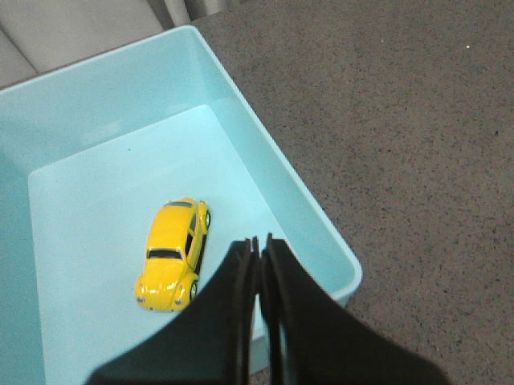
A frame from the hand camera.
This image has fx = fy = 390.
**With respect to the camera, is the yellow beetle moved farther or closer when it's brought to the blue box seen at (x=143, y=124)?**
farther

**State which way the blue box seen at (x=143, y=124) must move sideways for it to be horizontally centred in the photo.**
right

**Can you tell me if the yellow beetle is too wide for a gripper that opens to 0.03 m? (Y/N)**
Y

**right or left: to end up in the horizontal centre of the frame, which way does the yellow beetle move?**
right

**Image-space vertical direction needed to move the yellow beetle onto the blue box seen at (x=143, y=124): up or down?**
up

